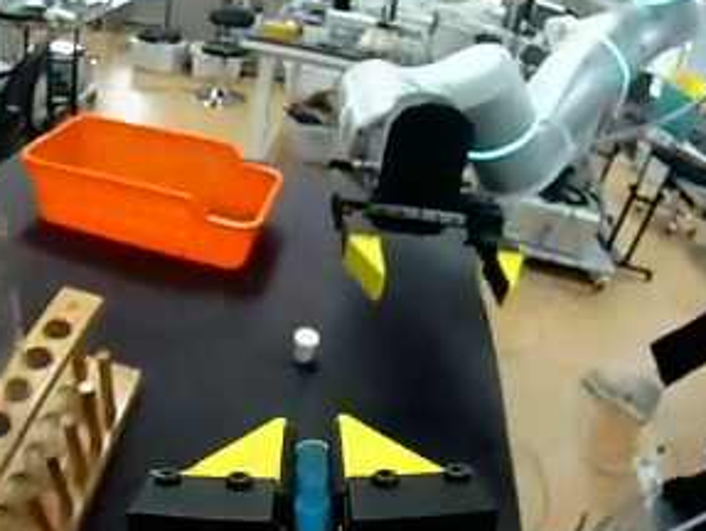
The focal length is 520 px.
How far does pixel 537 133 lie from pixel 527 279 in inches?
69.60

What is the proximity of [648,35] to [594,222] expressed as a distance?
1689mm

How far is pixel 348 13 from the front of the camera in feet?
6.653

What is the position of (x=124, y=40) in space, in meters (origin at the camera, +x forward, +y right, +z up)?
(4.133, -2.075, 2.051)

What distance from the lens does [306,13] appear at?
228.1cm

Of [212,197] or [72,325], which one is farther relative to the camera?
[212,197]

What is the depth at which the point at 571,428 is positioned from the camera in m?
1.521

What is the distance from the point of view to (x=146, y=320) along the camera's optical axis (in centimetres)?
46.7

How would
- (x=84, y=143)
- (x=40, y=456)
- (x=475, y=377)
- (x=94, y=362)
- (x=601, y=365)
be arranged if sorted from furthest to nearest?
(x=601, y=365), (x=84, y=143), (x=475, y=377), (x=94, y=362), (x=40, y=456)

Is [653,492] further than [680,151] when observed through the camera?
No

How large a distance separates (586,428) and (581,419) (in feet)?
0.137

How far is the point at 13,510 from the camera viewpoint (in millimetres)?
268

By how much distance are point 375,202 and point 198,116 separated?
9.163 ft

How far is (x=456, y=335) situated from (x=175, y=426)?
31.2cm

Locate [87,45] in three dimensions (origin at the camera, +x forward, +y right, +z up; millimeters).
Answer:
(3808, -2281, 1891)

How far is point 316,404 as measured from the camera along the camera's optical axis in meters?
0.441

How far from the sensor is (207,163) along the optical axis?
0.630 meters

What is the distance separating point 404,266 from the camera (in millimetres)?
649

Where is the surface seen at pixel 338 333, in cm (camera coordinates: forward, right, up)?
(52.2, -1.4, -6.8)

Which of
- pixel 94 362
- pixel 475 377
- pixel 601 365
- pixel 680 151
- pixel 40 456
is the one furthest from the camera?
pixel 680 151

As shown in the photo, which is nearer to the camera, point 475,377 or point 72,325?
point 72,325

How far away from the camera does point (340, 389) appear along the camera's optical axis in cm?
46.1

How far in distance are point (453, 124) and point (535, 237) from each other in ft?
6.490
